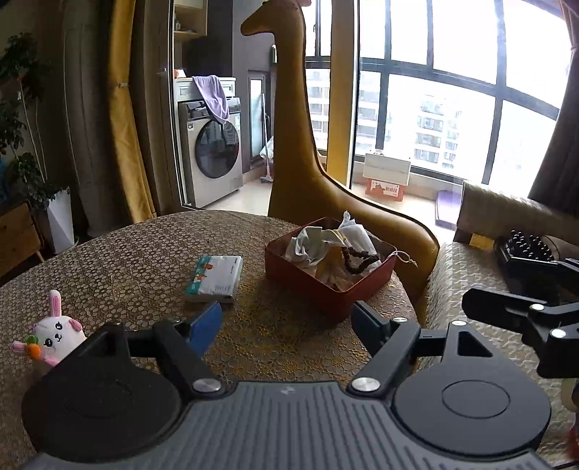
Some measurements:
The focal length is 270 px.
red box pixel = (308, 286)
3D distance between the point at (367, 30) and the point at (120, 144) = 2.2 m
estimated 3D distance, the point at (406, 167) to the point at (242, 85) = 1.6 m
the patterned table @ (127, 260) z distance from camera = 0.5 m
